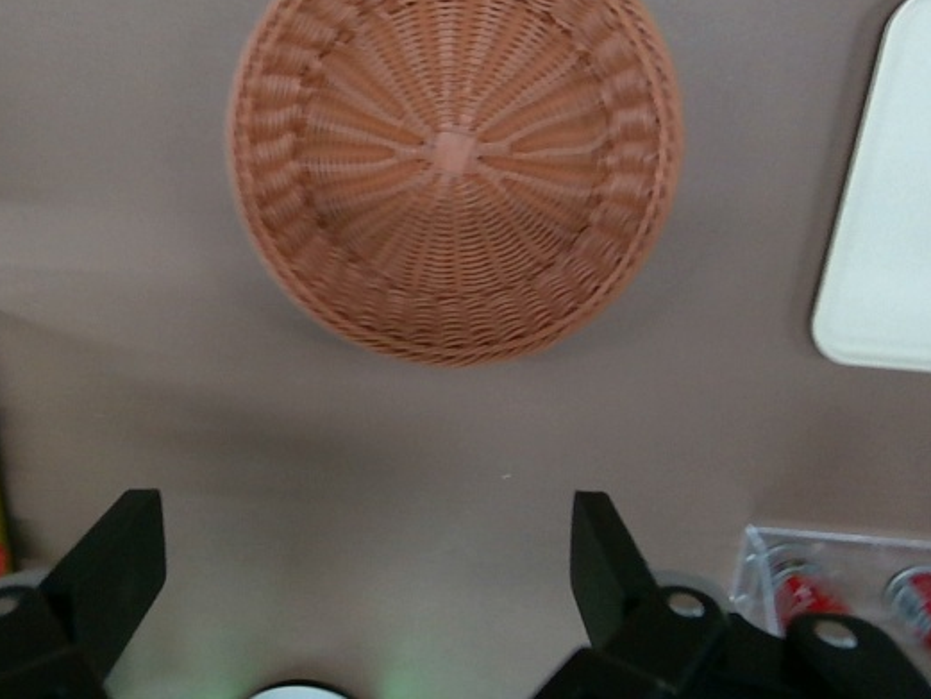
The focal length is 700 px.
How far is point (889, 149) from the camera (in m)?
0.475
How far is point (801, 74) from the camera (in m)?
0.467
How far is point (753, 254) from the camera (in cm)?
50.6
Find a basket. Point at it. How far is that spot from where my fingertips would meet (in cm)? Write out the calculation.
Where the fingertips would meet: at (373, 501), depth ≈ 16.3 cm
Basket: at (458, 117), depth ≈ 48.5 cm
Ahead = object depth - fingertip depth = 48.5 - 16.3 = 32.2 cm
Right of the fingertips ≈ 3.6 cm
Down from the fingertips ≈ -16.6 cm
Straight-line distance = √(ahead² + right² + down²) = √(32.2² + 3.6² + (-16.6)²) = 36.4 cm
